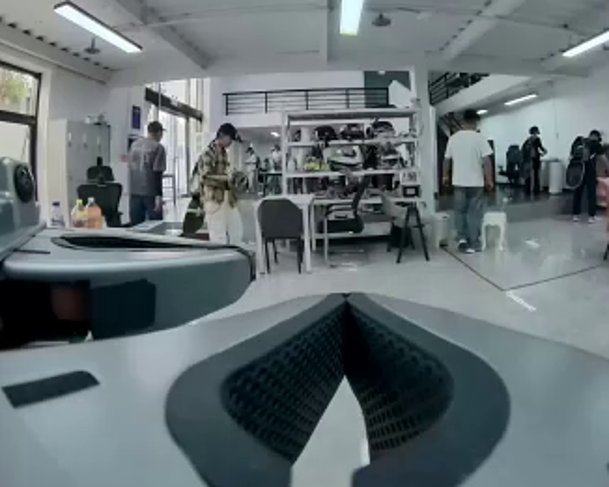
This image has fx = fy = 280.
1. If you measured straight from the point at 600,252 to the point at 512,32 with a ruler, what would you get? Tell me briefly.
roughly 312 cm
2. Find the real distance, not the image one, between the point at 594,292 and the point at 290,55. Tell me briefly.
The distance is about 477 cm.
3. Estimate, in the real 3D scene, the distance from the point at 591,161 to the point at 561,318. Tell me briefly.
Roughly 380 cm in a straight line.
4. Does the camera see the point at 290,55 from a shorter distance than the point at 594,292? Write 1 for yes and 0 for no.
0
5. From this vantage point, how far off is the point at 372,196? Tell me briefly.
The camera is 379 cm from the point at 372,196.
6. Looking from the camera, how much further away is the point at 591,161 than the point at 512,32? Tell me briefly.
I'd say 71 cm.
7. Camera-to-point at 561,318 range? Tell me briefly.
It's roughly 153 cm from the lens.
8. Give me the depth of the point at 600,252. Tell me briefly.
The point at 600,252 sits about 220 cm away.
